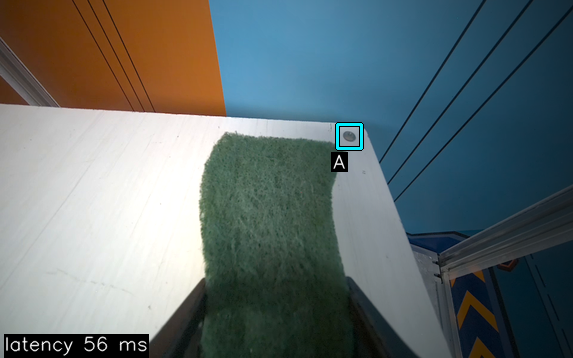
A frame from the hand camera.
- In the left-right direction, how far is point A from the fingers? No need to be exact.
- Right: 7 cm.
